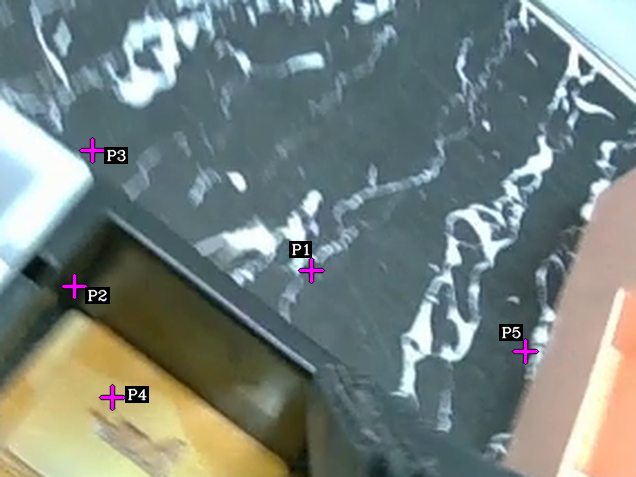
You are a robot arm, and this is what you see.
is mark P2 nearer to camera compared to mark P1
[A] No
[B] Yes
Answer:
B
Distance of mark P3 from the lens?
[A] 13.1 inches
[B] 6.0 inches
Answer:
A
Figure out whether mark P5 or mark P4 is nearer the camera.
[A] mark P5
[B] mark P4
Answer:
B
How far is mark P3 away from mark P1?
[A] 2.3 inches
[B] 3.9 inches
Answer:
B
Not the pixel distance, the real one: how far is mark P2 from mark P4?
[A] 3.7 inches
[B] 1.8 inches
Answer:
B
